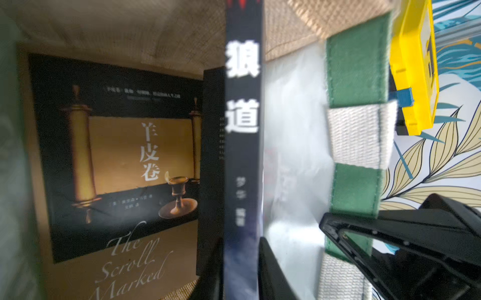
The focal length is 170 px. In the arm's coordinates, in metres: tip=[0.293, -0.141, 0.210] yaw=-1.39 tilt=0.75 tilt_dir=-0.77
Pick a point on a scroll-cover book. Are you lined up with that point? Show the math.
Scroll-cover book: pixel (116, 155)
Spot straight below the gripper: (186, 200)
Error right in the image ≈ -0.054 m
Error up in the image ≈ 0.044 m
Image right, in the arm's axes = (cos(yaw), sin(yaw)) = (cos(-1.39), sin(-1.39)) = (0.180, -0.984)
Image up, in the arm's axes = (-sin(yaw), cos(yaw)) = (0.984, 0.180)
Move = error right · image right + error up · image up = -0.054 · (0.180, -0.984) + 0.044 · (0.984, 0.180) = (0.034, 0.061) m
Goal = tip + move = (0.293, -0.141) + (0.034, 0.061) = (0.327, -0.080) m
Length of the move = √(0.034² + 0.061²) = 0.070 m
Lined up (within 0.02 m)? 0.070 ≥ 0.02, so no
